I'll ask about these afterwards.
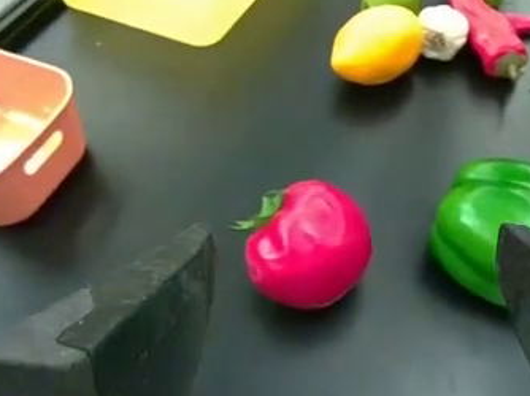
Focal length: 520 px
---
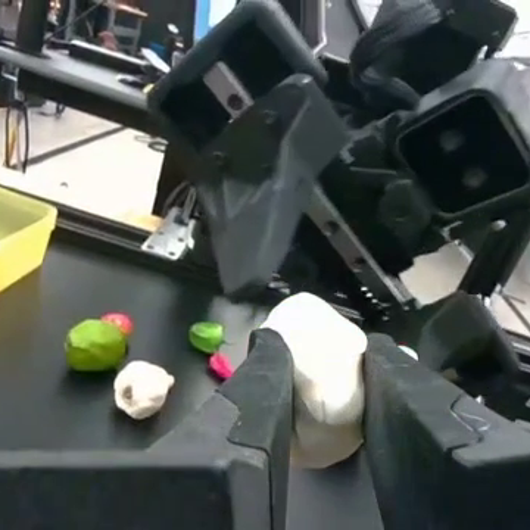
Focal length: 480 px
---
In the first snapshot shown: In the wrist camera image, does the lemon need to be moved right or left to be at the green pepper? Right
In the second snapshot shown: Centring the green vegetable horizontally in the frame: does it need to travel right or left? Right
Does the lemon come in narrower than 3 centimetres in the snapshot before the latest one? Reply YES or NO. NO
